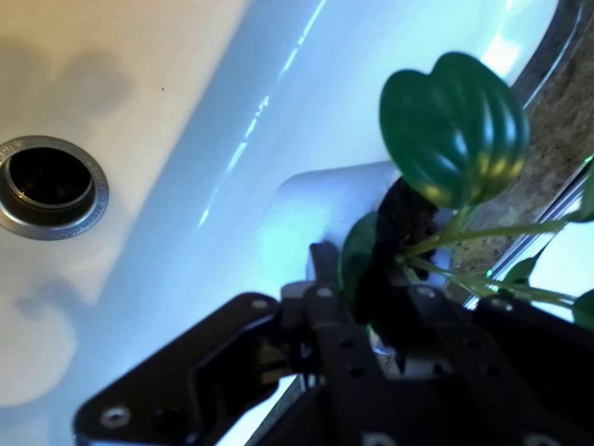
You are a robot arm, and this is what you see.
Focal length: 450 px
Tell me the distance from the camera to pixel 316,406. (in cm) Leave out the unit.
8.8

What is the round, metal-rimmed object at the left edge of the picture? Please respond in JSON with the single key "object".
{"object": "drain"}

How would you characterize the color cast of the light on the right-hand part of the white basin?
Bluish

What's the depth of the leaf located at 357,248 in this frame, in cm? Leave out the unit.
15.6

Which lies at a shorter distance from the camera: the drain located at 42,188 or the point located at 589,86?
point located at 589,86

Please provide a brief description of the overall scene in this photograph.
The photograph looks down into a white basin, with a black mechanical gripper reaching in from the lower edge. Near the gripper is a potted plant with glossy green leaves, and a round metal-rimmed opening is visible in the basin. A mottled brown surface lies beyond the rim of the basin.

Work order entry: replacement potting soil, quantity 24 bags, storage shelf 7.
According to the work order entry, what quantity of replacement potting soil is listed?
The listed quantity of replacement potting soil is 24 bags.

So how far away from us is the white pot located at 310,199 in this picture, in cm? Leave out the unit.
18.5

